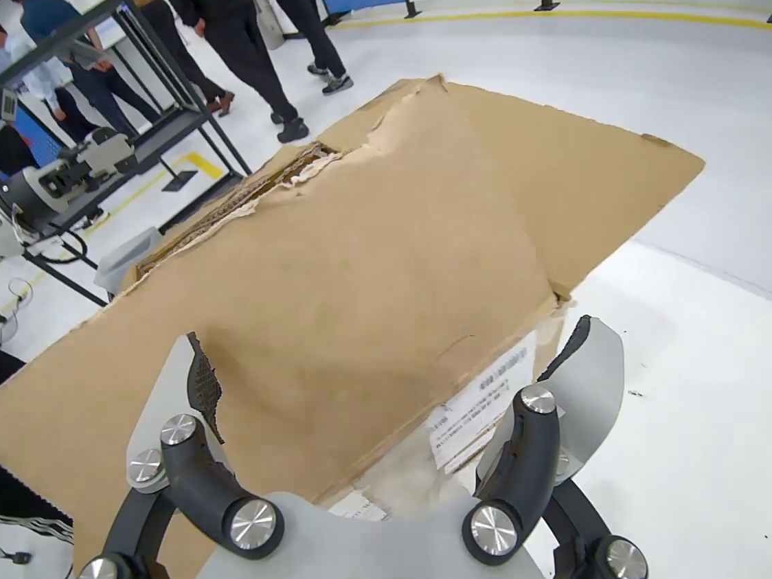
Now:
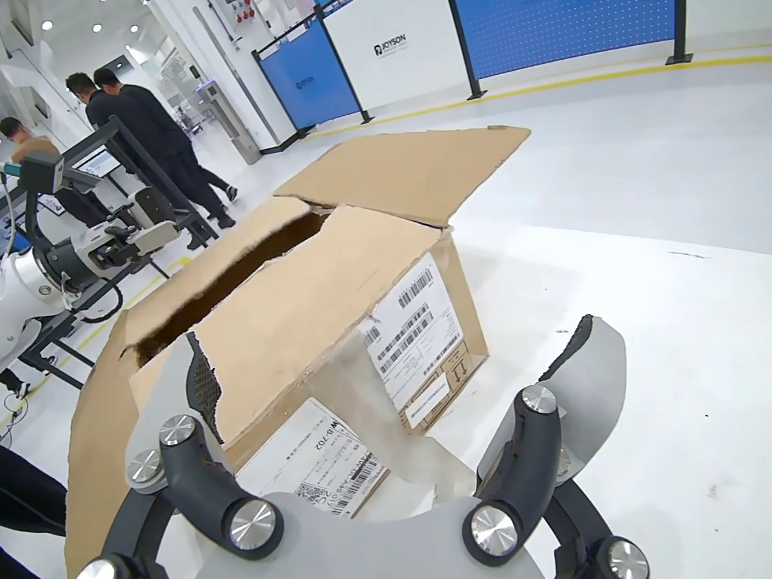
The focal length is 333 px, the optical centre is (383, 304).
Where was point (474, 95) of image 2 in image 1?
[543, 6]
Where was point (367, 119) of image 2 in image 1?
[412, 13]
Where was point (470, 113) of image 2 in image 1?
[534, 28]
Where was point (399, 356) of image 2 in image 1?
[460, 430]
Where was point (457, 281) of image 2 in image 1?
[548, 348]
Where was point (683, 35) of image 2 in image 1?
out of view
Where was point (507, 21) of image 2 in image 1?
out of view
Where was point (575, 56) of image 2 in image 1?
out of view
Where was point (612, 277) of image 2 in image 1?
[706, 339]
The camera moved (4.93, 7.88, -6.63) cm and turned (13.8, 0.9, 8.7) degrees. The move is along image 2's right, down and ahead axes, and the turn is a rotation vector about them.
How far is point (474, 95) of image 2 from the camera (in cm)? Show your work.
Match in image 1: (543, 6)
Lens distortion: too large to triangulate
Depth by eye ≈ 272.6 cm
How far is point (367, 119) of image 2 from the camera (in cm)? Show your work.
Match in image 1: (412, 13)
Lens distortion: too large to triangulate
Depth by eye ≈ 356.5 cm
